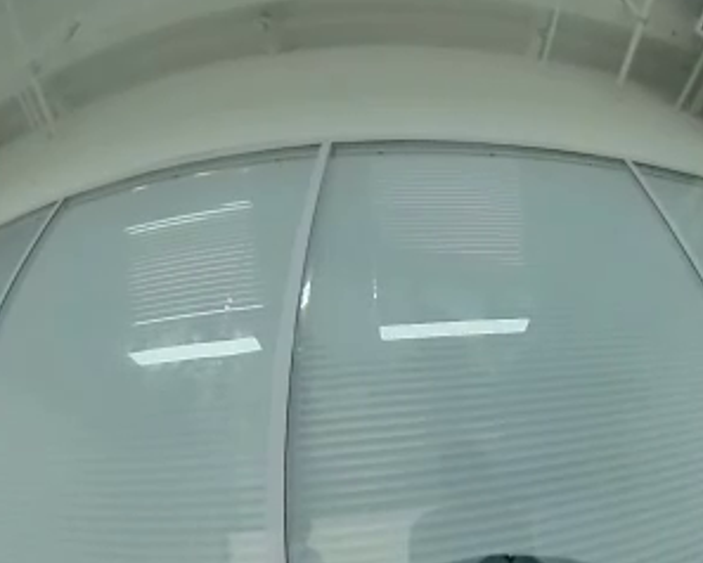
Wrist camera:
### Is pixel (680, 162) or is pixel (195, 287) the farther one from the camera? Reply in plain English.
Pixel (680, 162) is the more distant one.

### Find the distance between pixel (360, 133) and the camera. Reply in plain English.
Roughly 1.224 meters from the viewpoint.

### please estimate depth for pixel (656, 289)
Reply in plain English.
Somewhere near 0.663 meters.

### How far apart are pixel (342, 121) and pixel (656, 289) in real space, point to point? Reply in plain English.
Around 1.139 meters.

